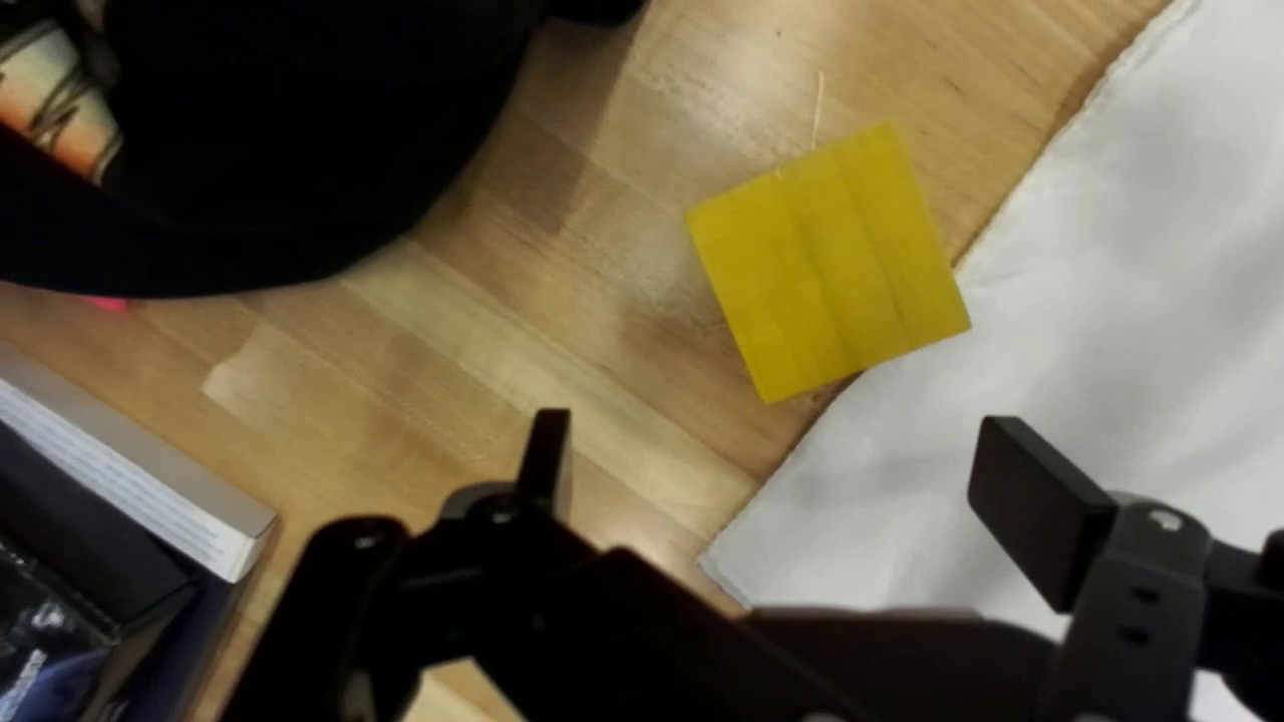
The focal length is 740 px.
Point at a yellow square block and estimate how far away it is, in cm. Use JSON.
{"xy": [829, 262], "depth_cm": 16.5}
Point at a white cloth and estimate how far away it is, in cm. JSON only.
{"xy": [1124, 301], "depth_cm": 20.1}
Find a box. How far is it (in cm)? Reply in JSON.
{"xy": [131, 472], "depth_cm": 24.8}
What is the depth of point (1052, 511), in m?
0.132
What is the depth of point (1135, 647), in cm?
8.3
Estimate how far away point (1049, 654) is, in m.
0.088
